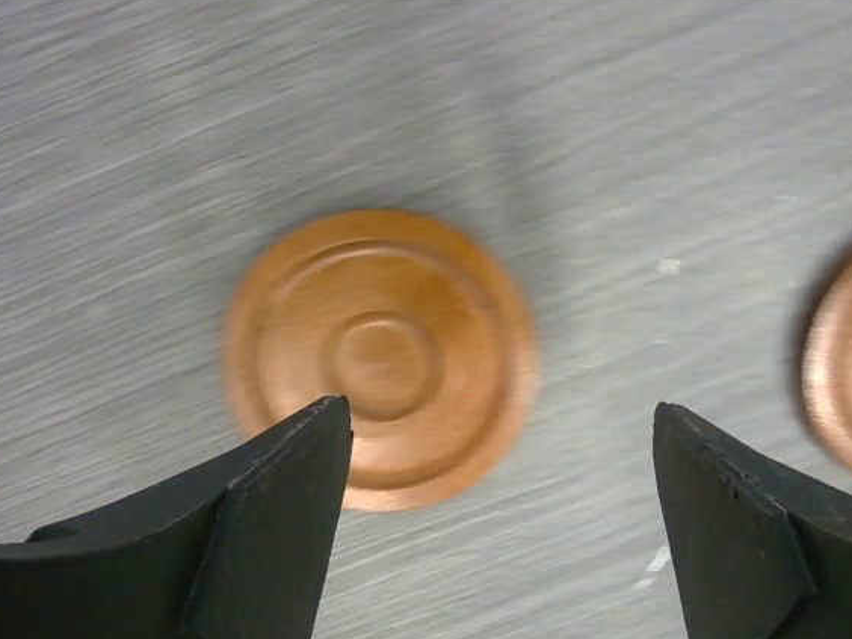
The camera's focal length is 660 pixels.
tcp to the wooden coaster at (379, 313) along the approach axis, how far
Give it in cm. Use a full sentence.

The approach depth from the fingertips to the wooden coaster at (379, 313) is about 6.8 centimetres.

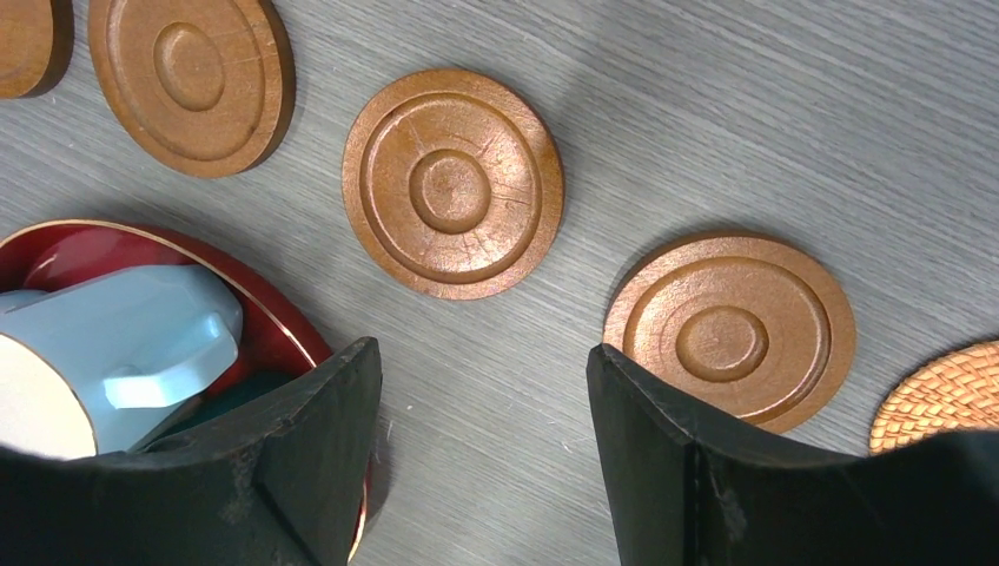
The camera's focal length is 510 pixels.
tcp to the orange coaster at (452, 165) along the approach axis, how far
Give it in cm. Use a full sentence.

The approach depth from the fingertips to the orange coaster at (452, 165) is about 11.6 centimetres.

